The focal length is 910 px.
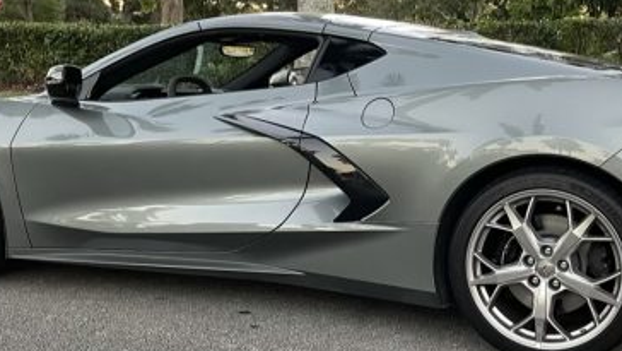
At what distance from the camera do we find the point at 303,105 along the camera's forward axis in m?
3.79

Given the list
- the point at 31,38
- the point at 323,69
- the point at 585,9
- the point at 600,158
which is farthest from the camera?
the point at 585,9

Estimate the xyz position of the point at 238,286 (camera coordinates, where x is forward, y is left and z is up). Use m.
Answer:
(4.49, 0.35, -0.54)

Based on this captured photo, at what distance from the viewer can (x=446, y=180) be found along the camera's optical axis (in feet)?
11.3

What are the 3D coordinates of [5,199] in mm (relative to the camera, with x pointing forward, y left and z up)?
(4394, 1428, -114)

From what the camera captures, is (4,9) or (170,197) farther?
(4,9)

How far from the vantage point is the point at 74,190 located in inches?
167

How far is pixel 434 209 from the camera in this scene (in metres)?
3.48

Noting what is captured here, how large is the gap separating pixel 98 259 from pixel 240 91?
3.42 feet

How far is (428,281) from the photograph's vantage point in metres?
3.56

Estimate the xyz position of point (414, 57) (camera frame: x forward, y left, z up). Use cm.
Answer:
(369, -42, 48)

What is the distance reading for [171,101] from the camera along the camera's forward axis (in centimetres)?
411

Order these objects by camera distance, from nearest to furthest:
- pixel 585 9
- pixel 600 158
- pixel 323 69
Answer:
pixel 600 158 < pixel 323 69 < pixel 585 9

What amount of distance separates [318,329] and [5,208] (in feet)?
5.40

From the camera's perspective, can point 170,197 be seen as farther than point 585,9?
No

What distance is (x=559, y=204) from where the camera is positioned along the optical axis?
333cm

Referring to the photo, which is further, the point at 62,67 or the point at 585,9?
the point at 585,9

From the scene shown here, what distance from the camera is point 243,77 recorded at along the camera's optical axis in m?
4.07

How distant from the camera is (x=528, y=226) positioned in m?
3.34

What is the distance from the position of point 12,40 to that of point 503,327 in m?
15.7

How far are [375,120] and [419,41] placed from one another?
1.30 ft

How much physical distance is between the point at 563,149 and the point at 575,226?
0.29 metres

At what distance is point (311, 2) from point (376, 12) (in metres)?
44.5
